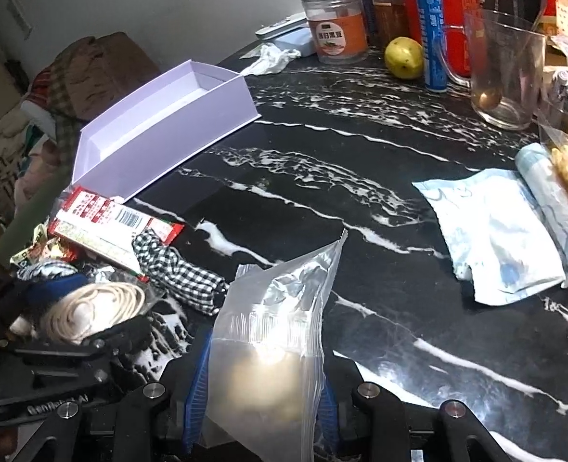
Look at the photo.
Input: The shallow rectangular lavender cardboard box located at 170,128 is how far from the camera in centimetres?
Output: 28.5
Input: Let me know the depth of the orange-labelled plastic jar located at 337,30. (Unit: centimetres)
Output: 34.4
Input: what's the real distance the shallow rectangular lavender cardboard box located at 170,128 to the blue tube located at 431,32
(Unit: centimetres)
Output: 29.8
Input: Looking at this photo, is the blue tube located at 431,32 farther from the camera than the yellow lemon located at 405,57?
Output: No
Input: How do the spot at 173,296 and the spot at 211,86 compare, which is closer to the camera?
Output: spot at 173,296
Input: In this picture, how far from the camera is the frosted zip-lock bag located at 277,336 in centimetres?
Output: 10.4
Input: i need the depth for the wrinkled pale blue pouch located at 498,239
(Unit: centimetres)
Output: 15.1
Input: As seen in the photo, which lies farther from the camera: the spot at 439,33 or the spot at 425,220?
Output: spot at 439,33
